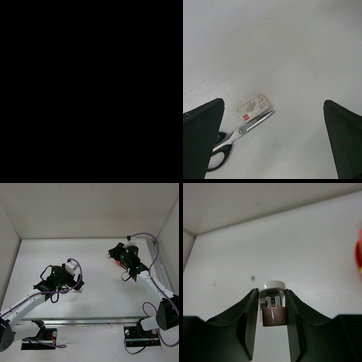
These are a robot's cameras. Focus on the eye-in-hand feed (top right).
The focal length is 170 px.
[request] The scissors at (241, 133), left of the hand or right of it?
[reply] left
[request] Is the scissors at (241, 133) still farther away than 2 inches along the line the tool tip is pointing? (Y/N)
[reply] N
